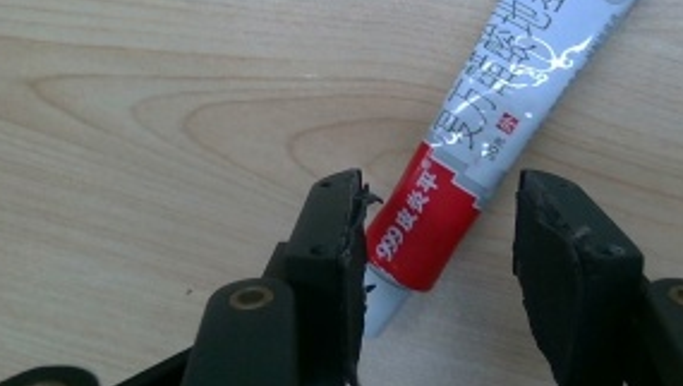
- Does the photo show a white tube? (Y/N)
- Y
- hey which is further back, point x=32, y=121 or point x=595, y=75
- point x=32, y=121
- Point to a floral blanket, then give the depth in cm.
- can't see any floral blanket
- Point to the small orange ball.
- not in view
